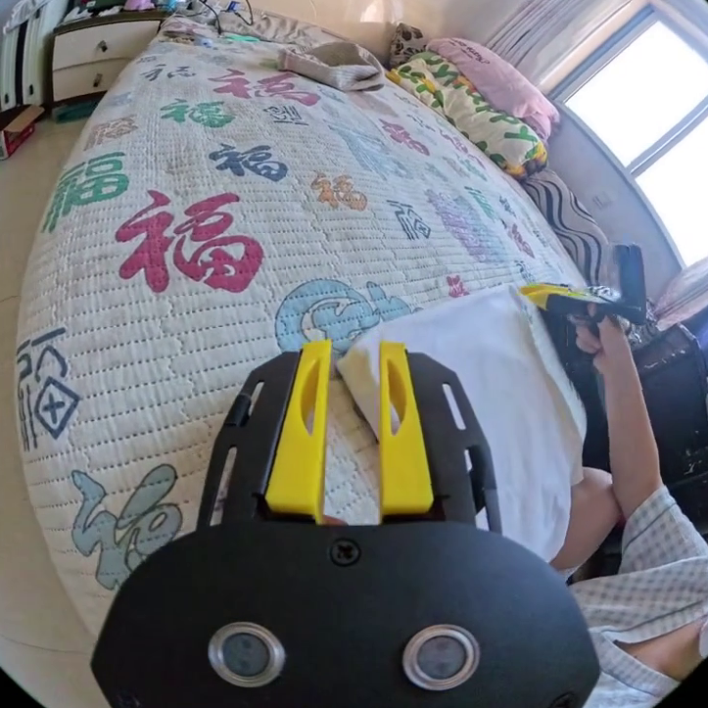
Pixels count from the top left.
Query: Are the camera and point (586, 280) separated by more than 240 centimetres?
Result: No.
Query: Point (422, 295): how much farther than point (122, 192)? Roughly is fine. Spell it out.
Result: Thirteen centimetres.
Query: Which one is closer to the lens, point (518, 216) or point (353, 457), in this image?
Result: Point (353, 457).
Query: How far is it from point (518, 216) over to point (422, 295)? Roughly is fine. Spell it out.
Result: Sixty-nine centimetres.
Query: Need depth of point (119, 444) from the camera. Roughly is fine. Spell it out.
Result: Twelve centimetres.
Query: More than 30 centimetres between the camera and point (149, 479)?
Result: No.
